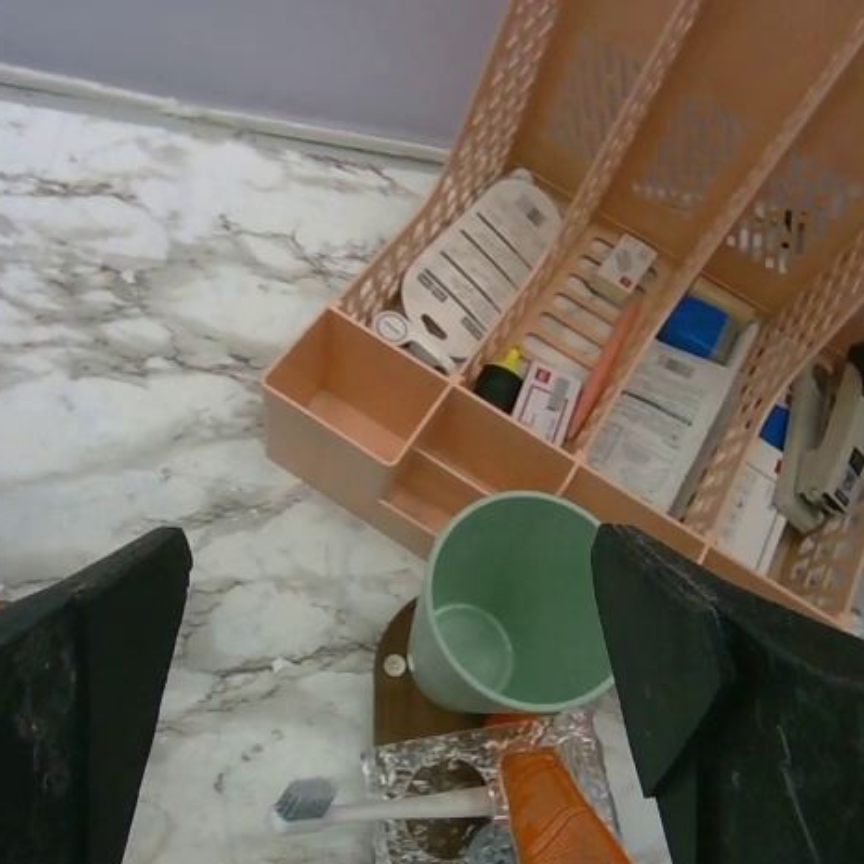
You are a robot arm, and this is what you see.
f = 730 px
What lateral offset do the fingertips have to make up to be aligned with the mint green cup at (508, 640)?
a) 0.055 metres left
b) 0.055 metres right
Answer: b)
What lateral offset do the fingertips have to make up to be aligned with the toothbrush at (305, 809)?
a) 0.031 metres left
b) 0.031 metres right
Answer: a)
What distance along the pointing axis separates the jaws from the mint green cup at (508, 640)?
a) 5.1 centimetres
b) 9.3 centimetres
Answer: b)
